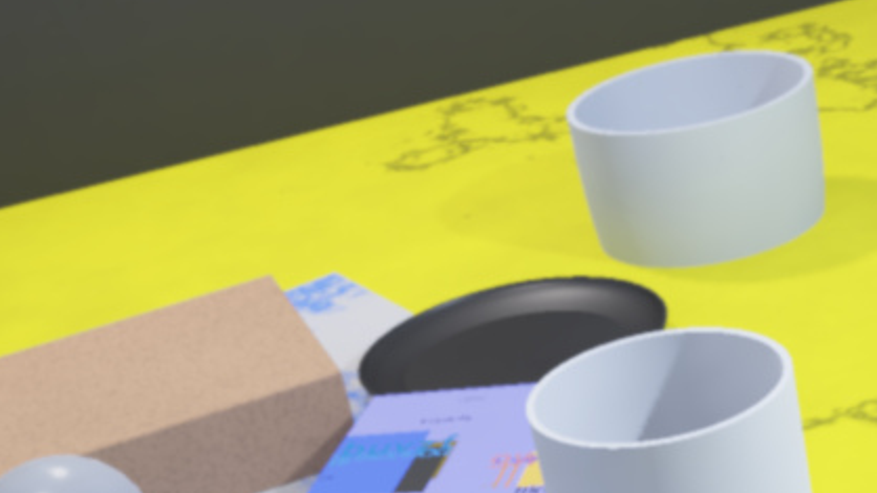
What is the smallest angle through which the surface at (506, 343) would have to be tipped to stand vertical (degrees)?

90

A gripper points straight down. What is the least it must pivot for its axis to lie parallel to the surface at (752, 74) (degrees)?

0

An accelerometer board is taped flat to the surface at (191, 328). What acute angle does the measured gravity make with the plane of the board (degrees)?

90

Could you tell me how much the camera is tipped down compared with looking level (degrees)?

19

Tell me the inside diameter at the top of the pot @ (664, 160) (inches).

4.2

